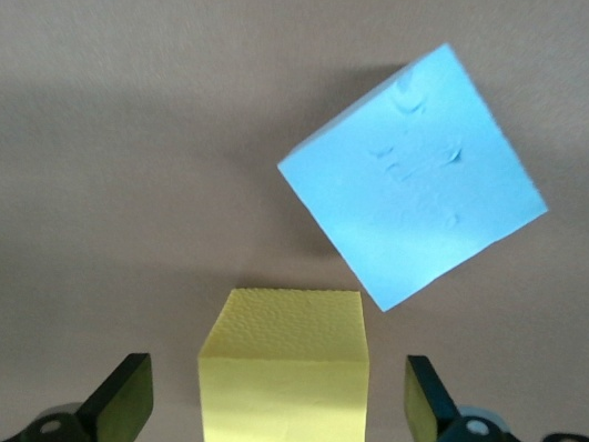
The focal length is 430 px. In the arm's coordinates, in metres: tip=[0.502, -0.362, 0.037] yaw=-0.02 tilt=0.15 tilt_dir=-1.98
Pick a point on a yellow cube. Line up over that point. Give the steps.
Yellow cube: pixel (285, 384)
Going straight down, the gripper lands at: (278, 379)
Error right in the image ~ 0.005 m
Error up in the image ~ 0.007 m
Image right, in the arm's axes = (cos(yaw), sin(yaw)) = (cos(-0.02), sin(-0.02)) = (1.000, -0.020)
Image up, in the arm's axes = (-sin(yaw), cos(yaw)) = (0.020, 1.000)
Move = error right * image right + error up * image up = 0.005 * (1.000, -0.020) + 0.007 * (0.020, 1.000) = (0.005, 0.007) m
New position = tip + move = (0.502, -0.362) + (0.005, 0.007) = (0.507, -0.355) m
Length of the move = sqrt(0.005**2 + 0.007**2) = 0.009 m
Lined up already (within 0.02 m)? 0.009 < 0.02, so yes
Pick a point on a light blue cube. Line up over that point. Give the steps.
Light blue cube: pixel (412, 190)
Going straight down, the gripper lands at: (278, 379)
Error right in the image ~ 0.044 m
Error up in the image ~ 0.076 m
Image right, in the arm's axes = (cos(yaw), sin(yaw)) = (cos(-0.02), sin(-0.02)) = (1.000, -0.020)
Image up, in the arm's axes = (-sin(yaw), cos(yaw)) = (0.020, 1.000)
Move = error right * image right + error up * image up = 0.044 * (1.000, -0.020) + 0.076 * (0.020, 1.000) = (0.046, 0.075) m
New position = tip + move = (0.502, -0.362) + (0.046, 0.075) = (0.548, -0.287) m
Length of the move = sqrt(0.046**2 + 0.075**2) = 0.088 m
Lined up already (within 0.02 m)? 0.088 >= 0.02, so no
